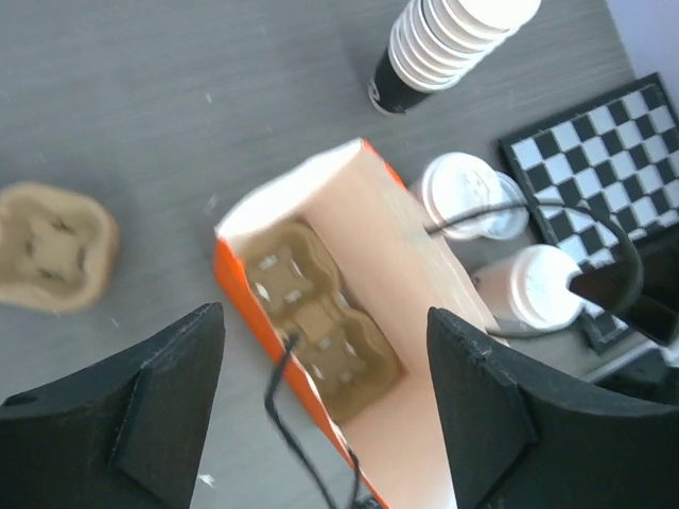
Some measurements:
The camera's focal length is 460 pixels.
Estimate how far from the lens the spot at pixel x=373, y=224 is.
14 inches
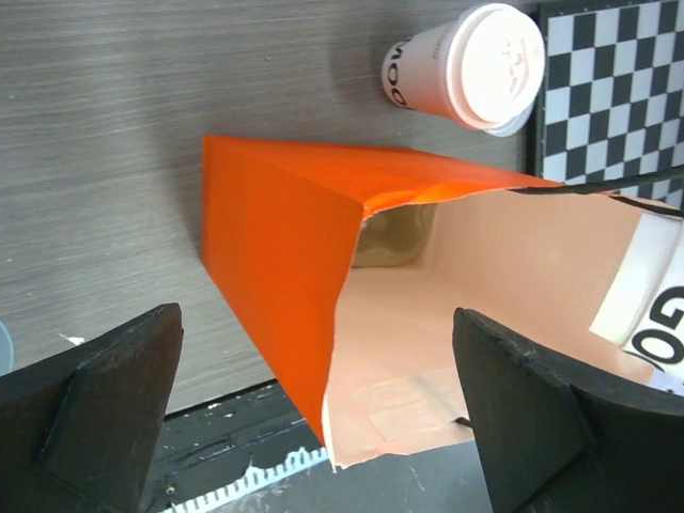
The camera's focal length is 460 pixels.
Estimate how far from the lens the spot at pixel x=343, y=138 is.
17 inches
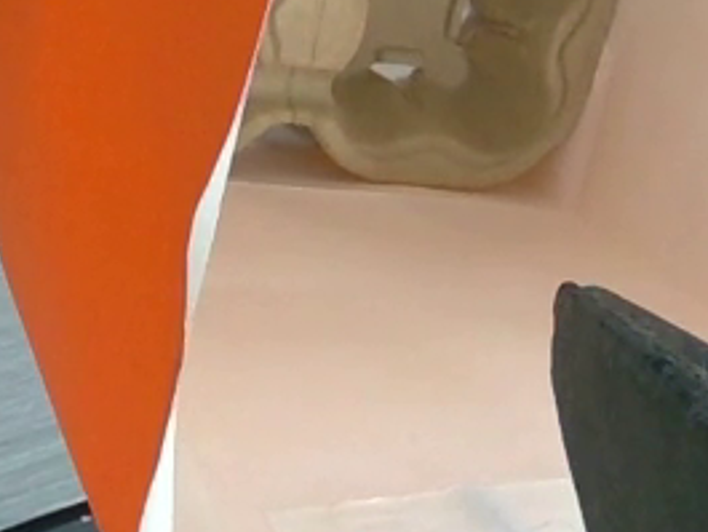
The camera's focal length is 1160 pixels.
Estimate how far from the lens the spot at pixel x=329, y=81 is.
16 inches
